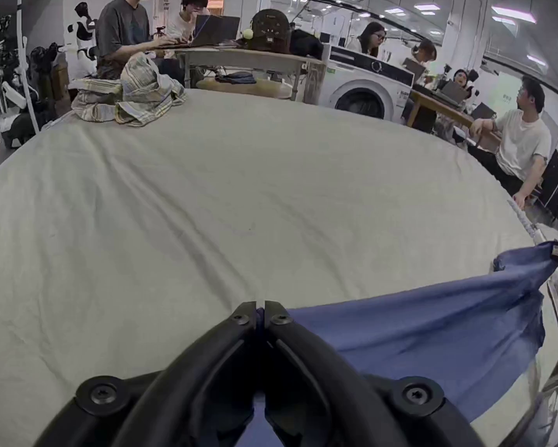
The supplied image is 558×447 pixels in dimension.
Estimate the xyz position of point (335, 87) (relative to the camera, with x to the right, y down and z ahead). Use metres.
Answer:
(0.346, -0.780, 1.107)

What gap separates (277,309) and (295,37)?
145.0 centimetres

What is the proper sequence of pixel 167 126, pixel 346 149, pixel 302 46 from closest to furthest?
1. pixel 167 126
2. pixel 346 149
3. pixel 302 46

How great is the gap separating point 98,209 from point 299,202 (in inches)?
12.14

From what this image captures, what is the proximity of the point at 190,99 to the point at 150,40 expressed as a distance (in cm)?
76.6

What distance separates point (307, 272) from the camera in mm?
263

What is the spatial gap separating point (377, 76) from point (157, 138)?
125.3 cm

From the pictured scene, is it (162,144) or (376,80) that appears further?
(376,80)

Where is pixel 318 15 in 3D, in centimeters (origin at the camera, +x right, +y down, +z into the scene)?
(139.7, -611.8, 457.9)

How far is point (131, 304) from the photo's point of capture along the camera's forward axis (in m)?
0.186

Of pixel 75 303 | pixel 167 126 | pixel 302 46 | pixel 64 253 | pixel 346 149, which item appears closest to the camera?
pixel 75 303

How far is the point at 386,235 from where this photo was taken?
1.097 feet

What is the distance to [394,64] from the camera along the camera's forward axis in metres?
1.012

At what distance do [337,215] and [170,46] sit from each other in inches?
50.94

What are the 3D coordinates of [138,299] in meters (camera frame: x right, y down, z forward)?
(-0.143, 0.083, 0.192)

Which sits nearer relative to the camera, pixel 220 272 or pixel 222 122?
pixel 220 272

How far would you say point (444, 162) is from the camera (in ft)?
2.207

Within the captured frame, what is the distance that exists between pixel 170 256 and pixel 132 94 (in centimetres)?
51.8

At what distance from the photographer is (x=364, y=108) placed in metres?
1.241

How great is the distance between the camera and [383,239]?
1.073 feet

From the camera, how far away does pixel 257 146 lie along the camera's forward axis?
17.92 inches

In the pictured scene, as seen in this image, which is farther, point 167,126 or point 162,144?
point 167,126

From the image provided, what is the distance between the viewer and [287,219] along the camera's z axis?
31.6 cm
